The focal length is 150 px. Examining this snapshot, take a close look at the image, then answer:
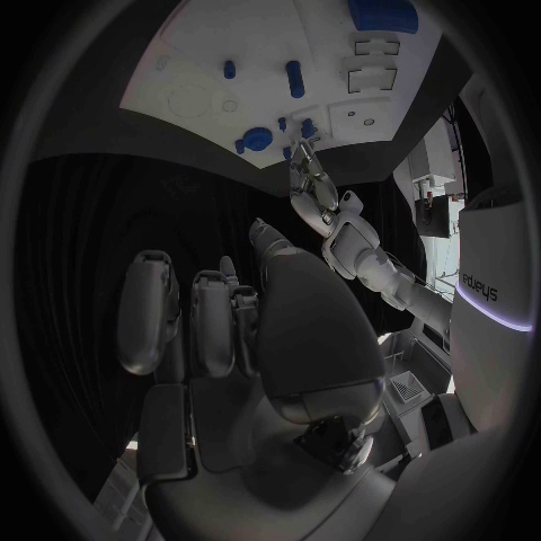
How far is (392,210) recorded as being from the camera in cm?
100.9

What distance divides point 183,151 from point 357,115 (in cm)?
36.4

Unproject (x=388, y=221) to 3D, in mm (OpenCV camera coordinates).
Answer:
(1065, -342, 1046)

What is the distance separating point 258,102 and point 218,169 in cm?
26.2

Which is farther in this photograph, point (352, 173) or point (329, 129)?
point (352, 173)

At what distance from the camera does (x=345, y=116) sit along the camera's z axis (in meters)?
0.202

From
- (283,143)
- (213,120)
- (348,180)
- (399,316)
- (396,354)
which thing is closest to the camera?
(213,120)

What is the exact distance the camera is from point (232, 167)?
415mm

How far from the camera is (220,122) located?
21.2 cm

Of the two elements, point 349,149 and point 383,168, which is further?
point 383,168

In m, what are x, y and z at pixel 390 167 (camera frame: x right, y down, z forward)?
(0.472, -0.314, 0.410)

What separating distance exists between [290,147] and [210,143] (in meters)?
0.194

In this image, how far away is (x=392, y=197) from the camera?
3.239 feet

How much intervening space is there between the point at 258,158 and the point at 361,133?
26.9cm

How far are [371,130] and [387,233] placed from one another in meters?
1.190

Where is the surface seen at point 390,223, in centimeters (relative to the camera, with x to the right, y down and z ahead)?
(108.7, -32.7, 104.1)

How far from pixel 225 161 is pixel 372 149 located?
422mm

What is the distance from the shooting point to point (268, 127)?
25.3cm

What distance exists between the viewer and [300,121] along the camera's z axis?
0.227m

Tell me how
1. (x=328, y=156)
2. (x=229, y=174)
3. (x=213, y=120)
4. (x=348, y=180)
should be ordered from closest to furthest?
1. (x=213, y=120)
2. (x=328, y=156)
3. (x=229, y=174)
4. (x=348, y=180)

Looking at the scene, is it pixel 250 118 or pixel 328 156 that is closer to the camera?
pixel 250 118

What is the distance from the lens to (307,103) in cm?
18.9

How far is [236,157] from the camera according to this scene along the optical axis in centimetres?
35.7
